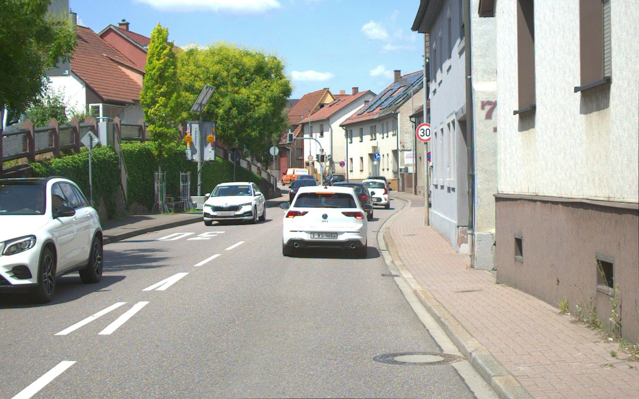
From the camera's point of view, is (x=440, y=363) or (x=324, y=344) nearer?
(x=440, y=363)

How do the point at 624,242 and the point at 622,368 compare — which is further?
the point at 624,242

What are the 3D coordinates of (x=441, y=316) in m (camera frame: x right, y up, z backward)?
(1.44, -1.39, -13.21)

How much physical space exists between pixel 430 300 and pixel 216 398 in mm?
6976

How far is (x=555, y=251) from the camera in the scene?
1277 cm

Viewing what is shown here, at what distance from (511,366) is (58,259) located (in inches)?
290

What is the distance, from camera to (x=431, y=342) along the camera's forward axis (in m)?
11.1

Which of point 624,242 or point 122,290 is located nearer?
point 624,242

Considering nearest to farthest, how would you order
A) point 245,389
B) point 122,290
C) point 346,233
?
point 245,389, point 122,290, point 346,233

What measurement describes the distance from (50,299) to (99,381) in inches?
264

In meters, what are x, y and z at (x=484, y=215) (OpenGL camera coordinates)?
(2.93, -0.35, -20.02)

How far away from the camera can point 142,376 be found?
902 centimetres

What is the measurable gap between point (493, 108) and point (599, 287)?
30.7 ft

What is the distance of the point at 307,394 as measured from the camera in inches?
324

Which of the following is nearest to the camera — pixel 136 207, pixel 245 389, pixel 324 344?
pixel 245 389

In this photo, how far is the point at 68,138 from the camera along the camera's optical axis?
3220 centimetres

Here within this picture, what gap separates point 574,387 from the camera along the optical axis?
804 centimetres

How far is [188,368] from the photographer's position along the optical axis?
9447mm

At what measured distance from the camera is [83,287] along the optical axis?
16914mm

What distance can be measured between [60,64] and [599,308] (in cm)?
1601

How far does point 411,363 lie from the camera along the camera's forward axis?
990 cm

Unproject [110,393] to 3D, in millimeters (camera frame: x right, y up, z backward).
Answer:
(-1501, -1429, -8273)

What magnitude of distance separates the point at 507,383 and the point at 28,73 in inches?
598
